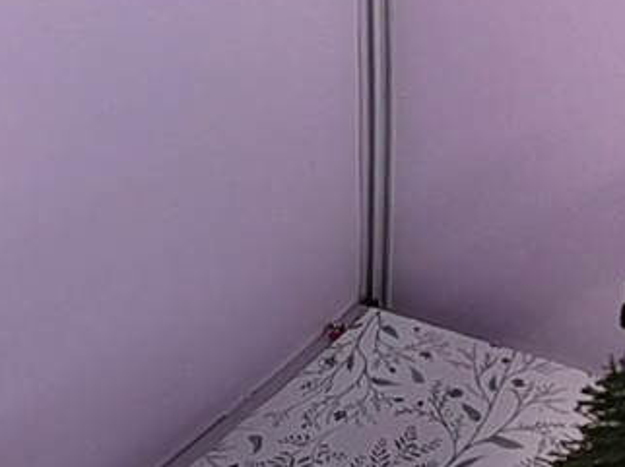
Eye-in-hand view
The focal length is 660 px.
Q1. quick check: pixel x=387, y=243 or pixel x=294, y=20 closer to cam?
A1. pixel x=294, y=20

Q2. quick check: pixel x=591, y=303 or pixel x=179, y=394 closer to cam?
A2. pixel x=179, y=394

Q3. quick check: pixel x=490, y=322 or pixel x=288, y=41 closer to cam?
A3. pixel x=288, y=41

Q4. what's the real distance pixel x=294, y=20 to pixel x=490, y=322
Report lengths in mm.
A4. around 446 millimeters

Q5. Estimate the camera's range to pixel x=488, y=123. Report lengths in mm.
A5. around 725 millimeters

